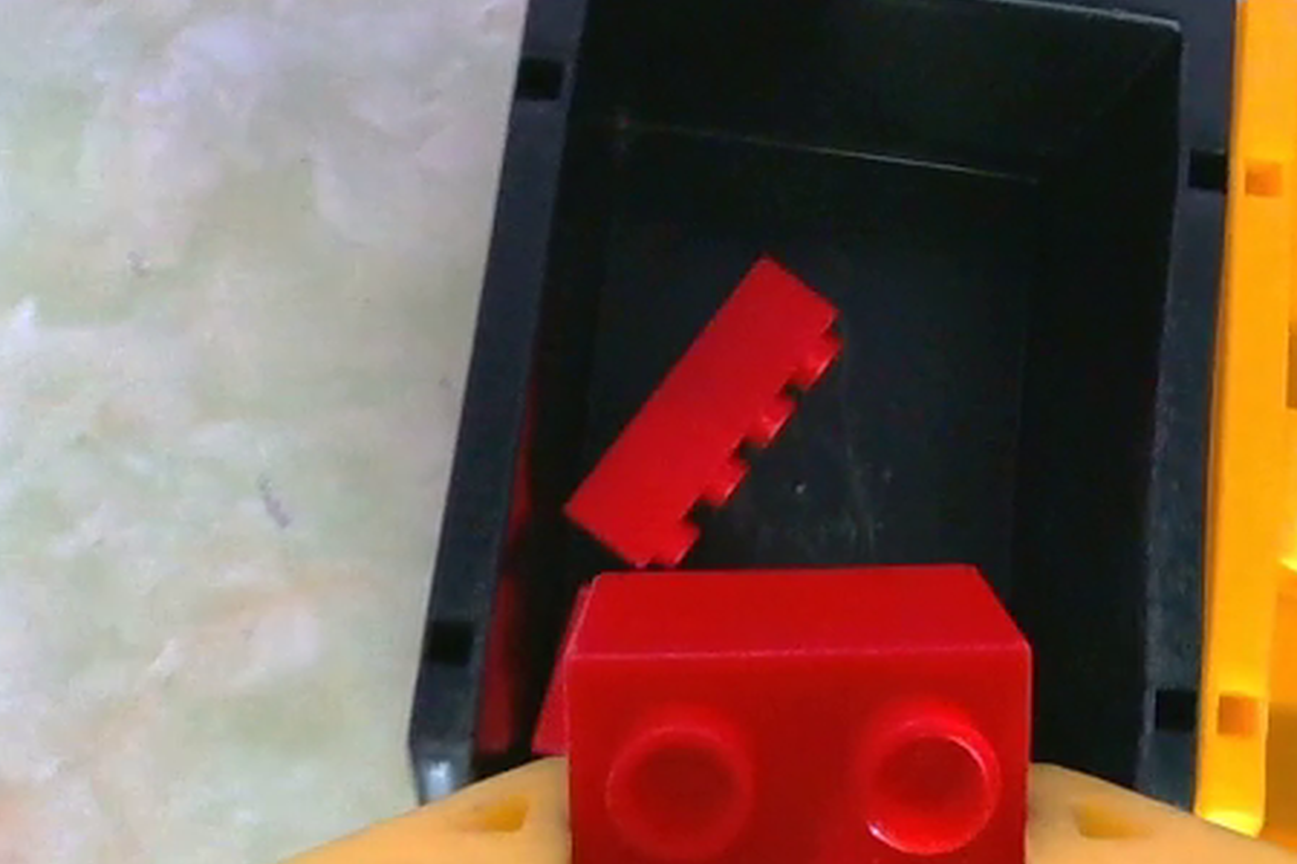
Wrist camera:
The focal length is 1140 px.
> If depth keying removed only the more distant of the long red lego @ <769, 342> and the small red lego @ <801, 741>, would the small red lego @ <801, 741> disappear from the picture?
no
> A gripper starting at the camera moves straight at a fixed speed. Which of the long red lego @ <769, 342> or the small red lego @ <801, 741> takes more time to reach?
the long red lego
